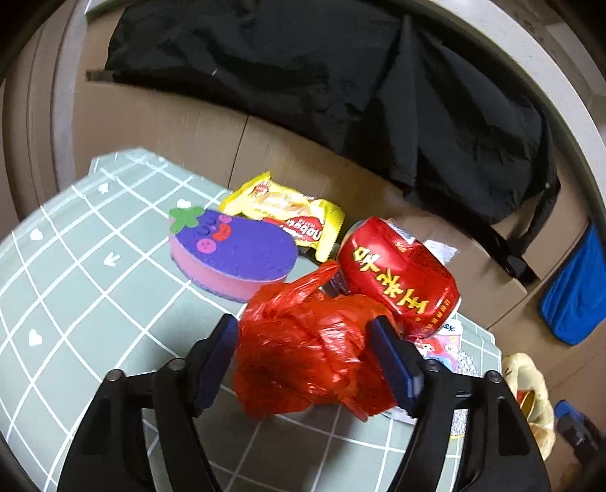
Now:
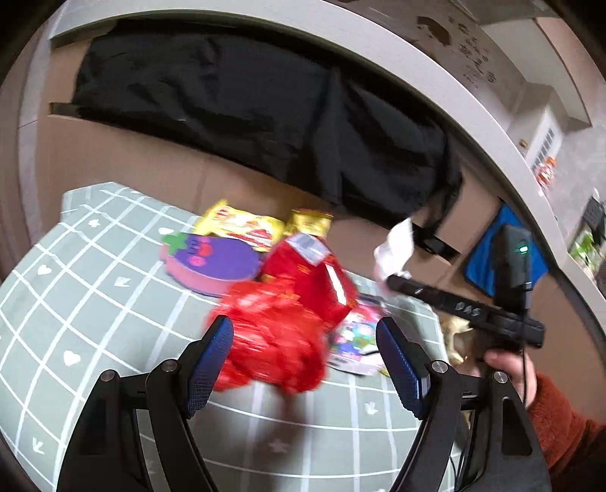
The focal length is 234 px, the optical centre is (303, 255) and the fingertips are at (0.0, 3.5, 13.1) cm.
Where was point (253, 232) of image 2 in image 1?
[298, 219]
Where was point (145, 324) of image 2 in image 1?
[120, 317]
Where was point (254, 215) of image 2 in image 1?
[304, 196]
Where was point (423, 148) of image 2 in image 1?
[519, 131]
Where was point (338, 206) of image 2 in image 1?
[411, 192]
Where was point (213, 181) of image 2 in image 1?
[250, 149]
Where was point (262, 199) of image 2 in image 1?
[311, 176]
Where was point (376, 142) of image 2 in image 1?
[461, 114]
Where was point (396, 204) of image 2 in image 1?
[483, 203]
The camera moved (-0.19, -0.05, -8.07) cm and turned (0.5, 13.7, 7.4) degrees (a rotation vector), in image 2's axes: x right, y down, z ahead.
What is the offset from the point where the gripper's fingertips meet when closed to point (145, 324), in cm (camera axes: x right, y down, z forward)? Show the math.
Match in image 1: (120, 317)
Lens distortion: too large to triangulate
Depth ≈ 16.6 cm
Right of the camera ≈ -14.0 cm
Down from the camera ≈ 6.1 cm
From the fingertips = (right, down, depth) - fingertips = (-14.0, 6.1, 16.6) - (0.0, 3.5, 13.1) = (-14.0, 2.6, 3.5) cm
Would closing now pinch that exact spot? no
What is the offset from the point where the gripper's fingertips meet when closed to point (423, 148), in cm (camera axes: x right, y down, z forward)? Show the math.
Match in image 1: (519, 131)
Lens distortion: too large to triangulate
Depth ≈ 24.3 cm
Right of the camera ≈ 15.0 cm
Down from the camera ≈ -13.5 cm
From the fingertips = (right, down, depth) - fingertips = (15.0, -13.5, 24.3) - (0.0, 3.5, 13.1) = (15.0, -17.0, 11.2) cm
Would closing now pinch that exact spot? no
